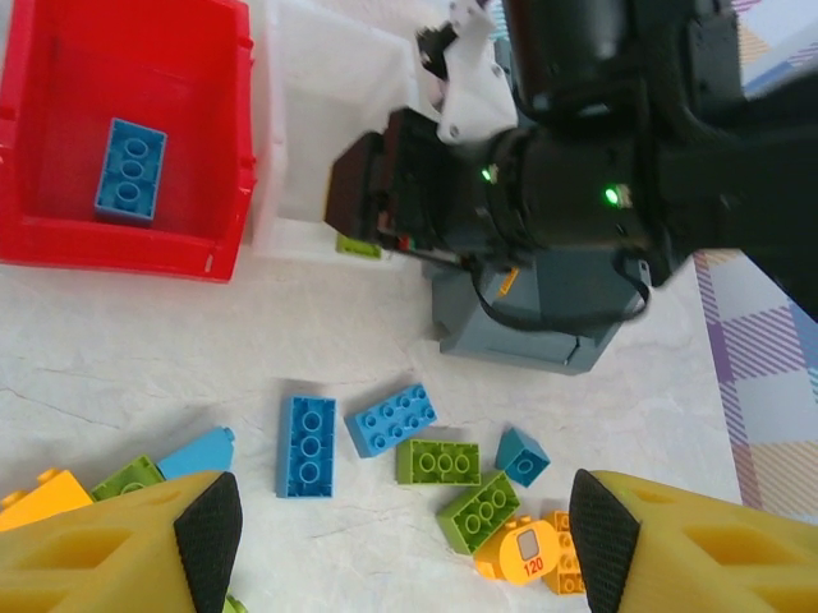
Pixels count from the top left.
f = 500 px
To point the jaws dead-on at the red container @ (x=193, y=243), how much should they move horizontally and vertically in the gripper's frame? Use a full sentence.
To center the red container @ (x=193, y=243) on the tool axis, the gripper moves 12.3 centimeters to the left and 2.3 centimeters down.
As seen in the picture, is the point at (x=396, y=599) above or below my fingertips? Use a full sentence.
The point at (x=396, y=599) appears below the fingertips in the picture.
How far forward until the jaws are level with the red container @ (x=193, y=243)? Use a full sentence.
The along-axis distance from the fingertips to the red container @ (x=193, y=243) works out to 21.5 centimeters.
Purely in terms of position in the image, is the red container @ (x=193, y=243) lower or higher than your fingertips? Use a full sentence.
The red container @ (x=193, y=243) is higher in the image.
